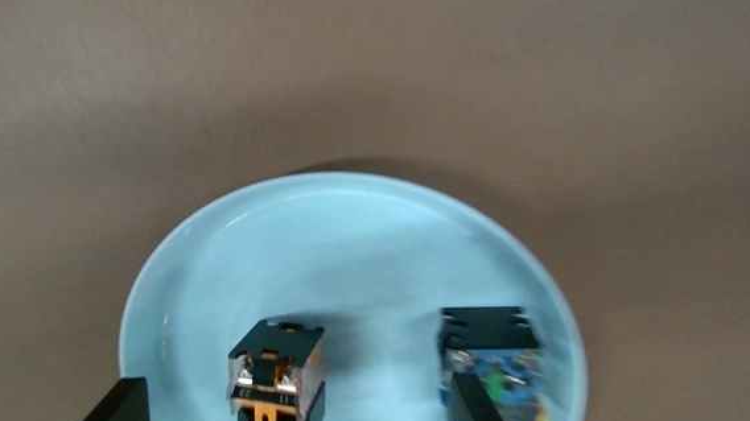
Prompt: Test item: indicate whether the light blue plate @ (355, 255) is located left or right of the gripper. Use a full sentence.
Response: To center on the light blue plate @ (355, 255), the arm must translate right.

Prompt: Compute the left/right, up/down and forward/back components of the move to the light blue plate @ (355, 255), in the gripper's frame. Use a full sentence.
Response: In the end effector's own frame, reaching the light blue plate @ (355, 255) takes a move of 0.018 m right, 0.033 m up and 0.045 m forward.

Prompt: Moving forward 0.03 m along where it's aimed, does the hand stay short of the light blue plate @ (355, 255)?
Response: Yep.

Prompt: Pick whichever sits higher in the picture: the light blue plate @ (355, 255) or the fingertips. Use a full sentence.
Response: In the picture, the light blue plate @ (355, 255) appears higher than the fingertips.

